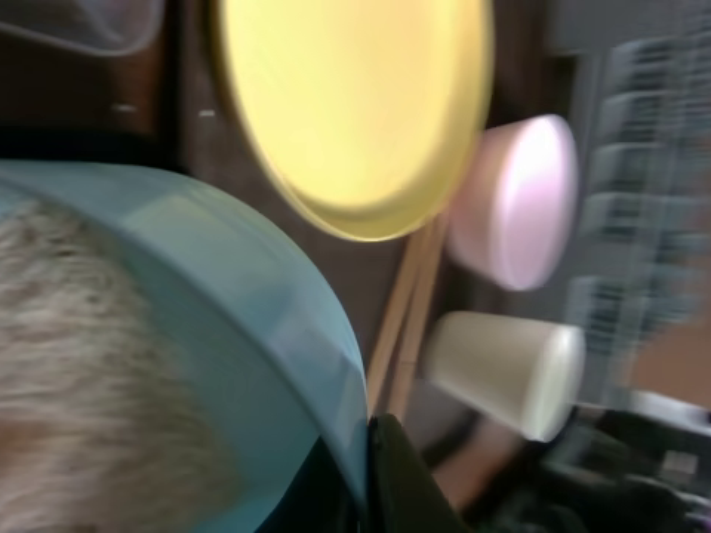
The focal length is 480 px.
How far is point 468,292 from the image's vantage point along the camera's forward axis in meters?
0.38

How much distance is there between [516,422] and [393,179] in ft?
0.55

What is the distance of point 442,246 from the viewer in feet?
1.10

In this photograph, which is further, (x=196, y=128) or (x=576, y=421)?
(x=576, y=421)

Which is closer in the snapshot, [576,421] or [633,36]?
[633,36]

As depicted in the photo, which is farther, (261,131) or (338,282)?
(338,282)

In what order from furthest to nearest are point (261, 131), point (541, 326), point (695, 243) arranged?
1. point (695, 243)
2. point (541, 326)
3. point (261, 131)

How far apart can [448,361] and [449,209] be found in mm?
105

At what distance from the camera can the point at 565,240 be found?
16.23 inches

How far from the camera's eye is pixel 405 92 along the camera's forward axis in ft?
0.90

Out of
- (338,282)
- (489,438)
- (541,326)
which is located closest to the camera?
(338,282)

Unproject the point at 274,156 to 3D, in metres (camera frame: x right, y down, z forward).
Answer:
(-0.036, -0.049, 0.214)

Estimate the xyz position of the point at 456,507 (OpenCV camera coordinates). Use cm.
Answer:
(9.4, 22.4, 44.4)

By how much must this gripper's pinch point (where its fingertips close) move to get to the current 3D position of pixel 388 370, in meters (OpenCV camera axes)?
(0.022, 0.035, 0.221)

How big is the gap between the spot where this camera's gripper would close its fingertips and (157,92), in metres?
0.14

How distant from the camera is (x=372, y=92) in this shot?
9.99 inches

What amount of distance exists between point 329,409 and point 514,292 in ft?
1.32

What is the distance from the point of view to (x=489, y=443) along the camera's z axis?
1.544 feet

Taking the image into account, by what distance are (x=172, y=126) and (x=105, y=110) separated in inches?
0.93

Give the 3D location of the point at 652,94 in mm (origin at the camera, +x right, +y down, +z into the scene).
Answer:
(229, -133, 366)

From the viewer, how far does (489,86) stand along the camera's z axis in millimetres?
345

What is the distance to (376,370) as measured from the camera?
1.003 feet

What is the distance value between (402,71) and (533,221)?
168 mm

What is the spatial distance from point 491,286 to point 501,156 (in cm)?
14.7

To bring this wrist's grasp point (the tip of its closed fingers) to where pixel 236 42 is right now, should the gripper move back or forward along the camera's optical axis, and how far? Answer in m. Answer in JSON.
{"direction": "forward", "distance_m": 0.092}

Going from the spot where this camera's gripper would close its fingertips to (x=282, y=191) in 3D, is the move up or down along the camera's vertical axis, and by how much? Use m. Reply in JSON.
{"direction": "up", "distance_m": 0.067}

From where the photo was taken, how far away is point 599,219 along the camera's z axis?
15.55 inches
